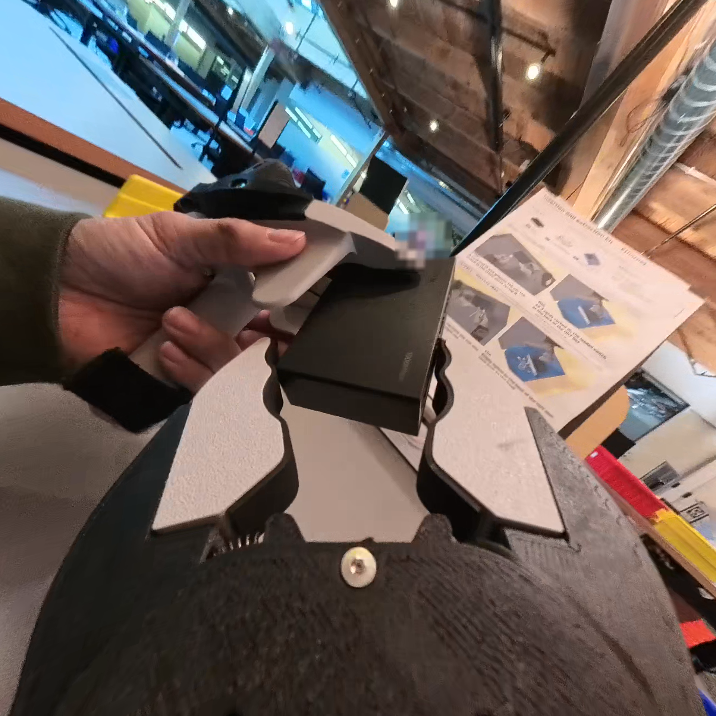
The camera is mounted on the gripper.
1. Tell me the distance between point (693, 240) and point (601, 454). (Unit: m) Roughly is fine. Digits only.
4.15
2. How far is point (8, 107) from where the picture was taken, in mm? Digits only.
393
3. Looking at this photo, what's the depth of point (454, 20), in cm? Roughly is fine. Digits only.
370
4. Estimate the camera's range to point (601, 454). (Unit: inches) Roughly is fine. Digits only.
61
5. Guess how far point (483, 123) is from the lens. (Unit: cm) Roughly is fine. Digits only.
487
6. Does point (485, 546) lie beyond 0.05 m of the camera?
yes
